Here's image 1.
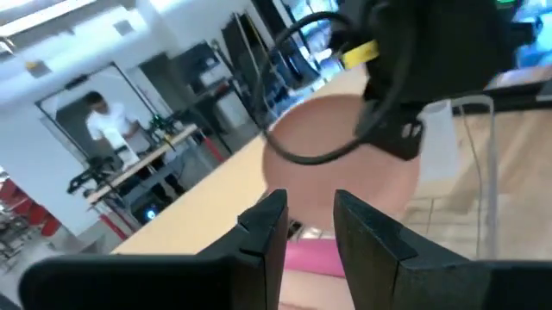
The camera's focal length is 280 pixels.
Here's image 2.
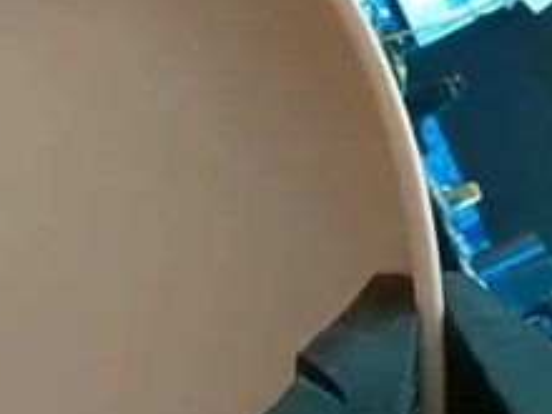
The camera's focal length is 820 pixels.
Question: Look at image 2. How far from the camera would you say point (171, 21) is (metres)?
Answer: Somewhere near 0.15 metres.

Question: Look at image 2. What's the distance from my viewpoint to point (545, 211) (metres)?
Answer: Roughly 2.98 metres from the viewpoint.

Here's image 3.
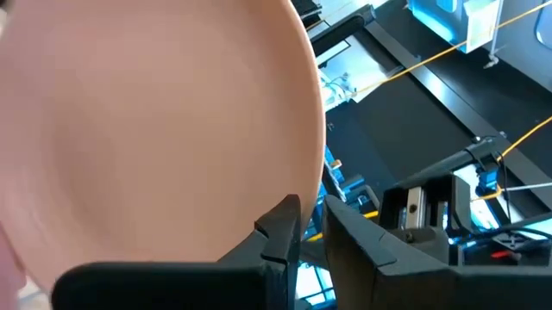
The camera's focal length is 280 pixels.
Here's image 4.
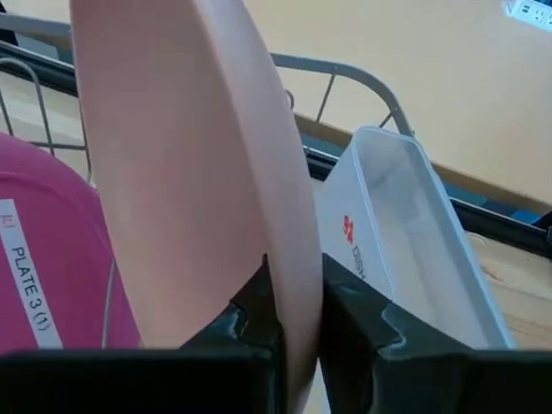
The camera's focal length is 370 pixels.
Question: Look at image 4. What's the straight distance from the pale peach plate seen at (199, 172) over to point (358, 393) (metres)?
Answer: 0.10 metres

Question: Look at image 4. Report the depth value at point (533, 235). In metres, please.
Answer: It's about 0.45 metres away.

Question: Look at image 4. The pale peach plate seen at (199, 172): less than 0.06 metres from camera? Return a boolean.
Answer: false

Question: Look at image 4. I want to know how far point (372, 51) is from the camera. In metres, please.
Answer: Somewhere near 0.58 metres.

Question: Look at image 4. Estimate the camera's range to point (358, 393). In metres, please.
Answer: It's roughly 0.07 metres from the lens.

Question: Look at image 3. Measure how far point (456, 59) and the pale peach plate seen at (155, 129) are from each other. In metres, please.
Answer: About 3.87 metres.

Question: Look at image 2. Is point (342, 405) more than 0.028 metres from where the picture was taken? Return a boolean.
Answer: true

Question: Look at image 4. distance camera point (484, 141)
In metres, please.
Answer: Somewhere near 0.53 metres.

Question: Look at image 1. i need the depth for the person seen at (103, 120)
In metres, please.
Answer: Depth: 2.63 metres.

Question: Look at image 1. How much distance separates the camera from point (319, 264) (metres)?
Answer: Depth: 0.25 metres.

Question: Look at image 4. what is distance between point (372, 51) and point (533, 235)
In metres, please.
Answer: About 0.34 metres apart.

